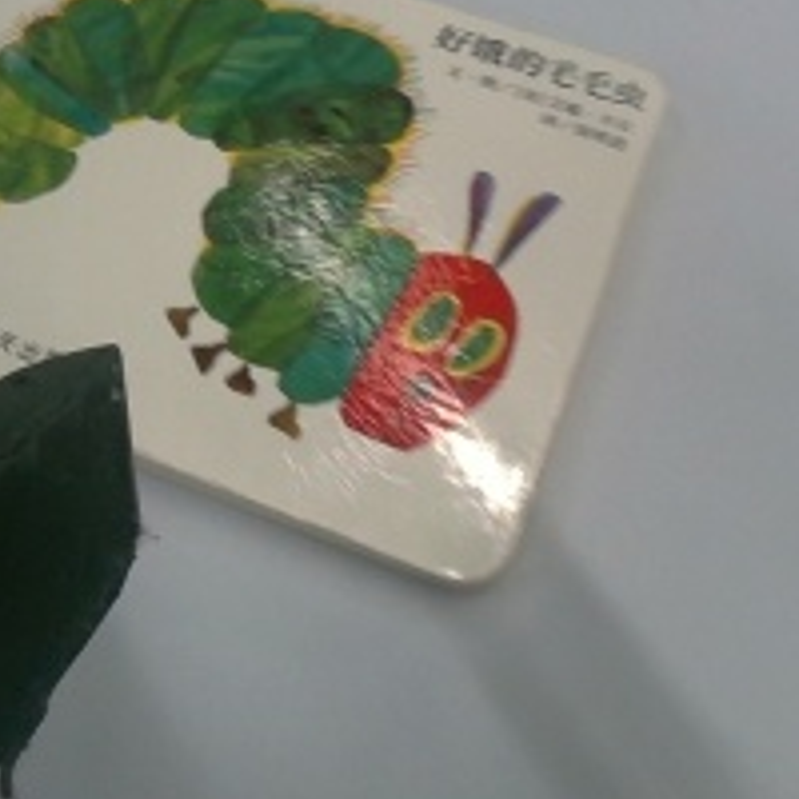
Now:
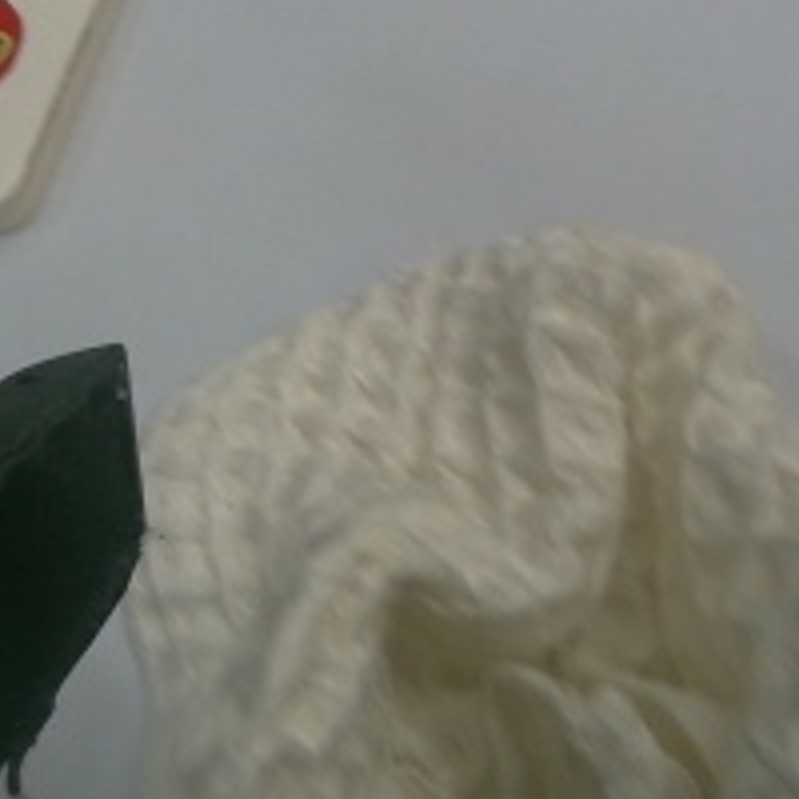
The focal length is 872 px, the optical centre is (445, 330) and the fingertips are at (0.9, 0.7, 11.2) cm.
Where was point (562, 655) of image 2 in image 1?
out of view
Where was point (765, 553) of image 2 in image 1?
out of view
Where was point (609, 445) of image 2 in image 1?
out of view
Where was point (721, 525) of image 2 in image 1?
out of view
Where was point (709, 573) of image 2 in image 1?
out of view
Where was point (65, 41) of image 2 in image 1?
[569, 343]
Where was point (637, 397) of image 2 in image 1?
out of view
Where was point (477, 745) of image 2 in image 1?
out of view
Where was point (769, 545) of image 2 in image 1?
out of view
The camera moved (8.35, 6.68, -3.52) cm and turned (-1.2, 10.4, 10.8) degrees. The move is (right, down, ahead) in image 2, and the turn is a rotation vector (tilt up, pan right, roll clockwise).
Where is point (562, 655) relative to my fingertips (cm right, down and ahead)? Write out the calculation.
In image 1: out of view, so can't triangulate
Depth ~ 13.2 cm
Right of the camera = (x - centre x) * depth / focal length = (562 - 445) * 13.2 / 872 = 1.8 cm
Down from the camera = (y - centre y) * depth / focal length = (655 - 330) * 13.2 / 872 = 4.9 cm
From the fingertips = (right, down, depth) - fingertips = (1.8, 4.9, 13.2) - (0.9, 0.7, 11.2) = (0.9, 4.2, 2.0) cm
Between the fingers? no
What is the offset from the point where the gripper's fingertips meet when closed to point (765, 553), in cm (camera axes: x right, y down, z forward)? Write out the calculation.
In image 1: out of view, so can't triangulate
Depth ~ 12.2 cm
Right of the camera = (x - centre x) * depth / focal length = (765 - 445) * 12.2 / 872 = 4.5 cm
Down from the camera = (y - centre y) * depth / focal length = (553 - 330) * 12.2 / 872 = 3.1 cm
From the fingertips = (right, down, depth) - fingertips = (4.5, 3.1, 12.2) - (0.9, 0.7, 11.2) = (3.6, 2.4, 1.0) cm
Between the fingers? no
